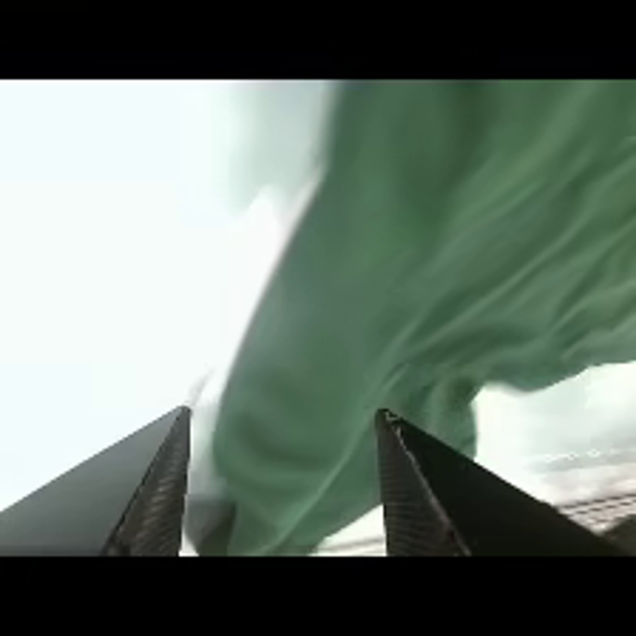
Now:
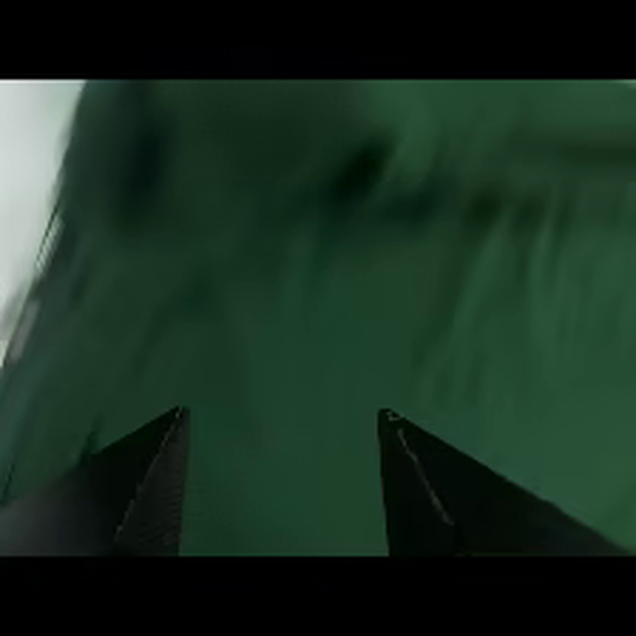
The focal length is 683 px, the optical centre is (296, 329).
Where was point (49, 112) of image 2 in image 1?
out of view
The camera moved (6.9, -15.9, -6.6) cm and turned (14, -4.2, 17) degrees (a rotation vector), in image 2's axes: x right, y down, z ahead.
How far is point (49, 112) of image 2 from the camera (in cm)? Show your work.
Same point in image 1: out of view, so can't triangulate
Depth by eye ≈ 21.1 cm
